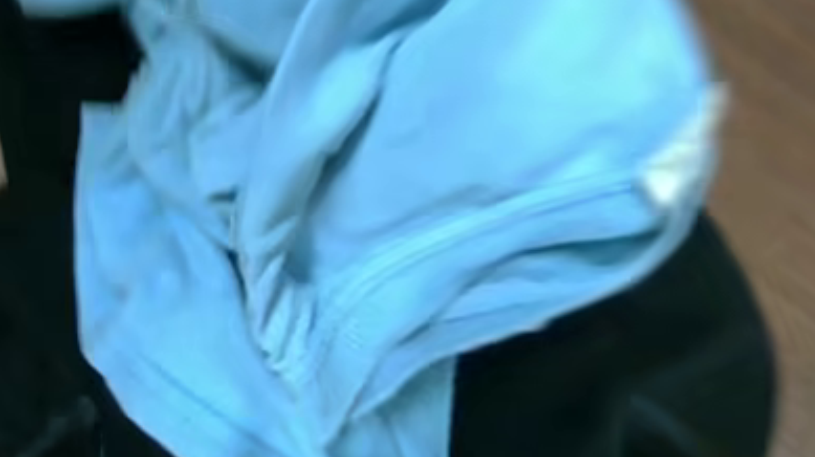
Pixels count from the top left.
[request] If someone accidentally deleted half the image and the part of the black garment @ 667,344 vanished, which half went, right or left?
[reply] right
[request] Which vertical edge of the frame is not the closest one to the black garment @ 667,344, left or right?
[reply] left
